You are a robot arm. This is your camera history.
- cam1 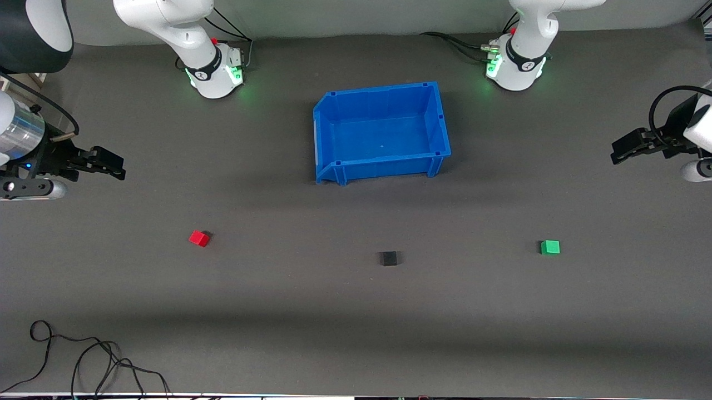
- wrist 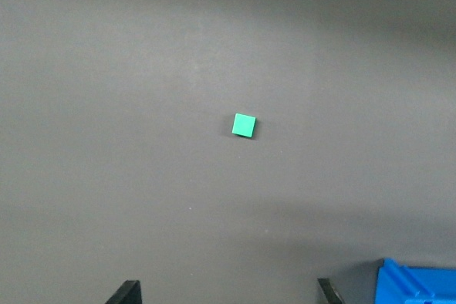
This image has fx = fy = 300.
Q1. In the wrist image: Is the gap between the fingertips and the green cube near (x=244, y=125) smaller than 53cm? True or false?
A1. True.

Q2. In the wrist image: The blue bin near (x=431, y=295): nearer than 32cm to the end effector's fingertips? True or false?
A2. False.

